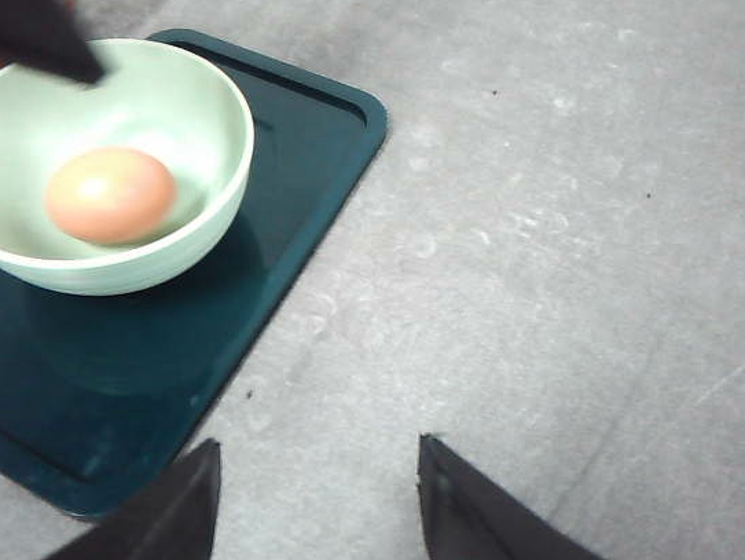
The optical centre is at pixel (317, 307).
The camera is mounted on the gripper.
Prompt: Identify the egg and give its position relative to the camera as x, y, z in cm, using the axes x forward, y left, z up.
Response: (26.5, 8.8, 4.9)

